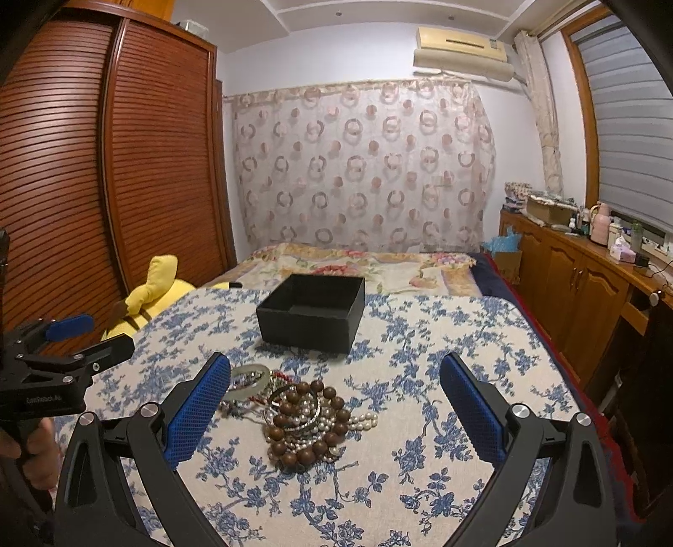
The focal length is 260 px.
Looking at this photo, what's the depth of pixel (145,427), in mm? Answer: It's roughly 53 mm from the lens.
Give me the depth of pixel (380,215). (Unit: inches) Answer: 84.5 in.
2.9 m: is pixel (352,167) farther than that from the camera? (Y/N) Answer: N.
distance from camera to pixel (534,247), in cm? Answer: Maybe 138.3 cm.
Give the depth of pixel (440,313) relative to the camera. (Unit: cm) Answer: Depth: 40.1 cm.
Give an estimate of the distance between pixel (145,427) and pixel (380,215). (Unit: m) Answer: The distance is about 2.229 m.
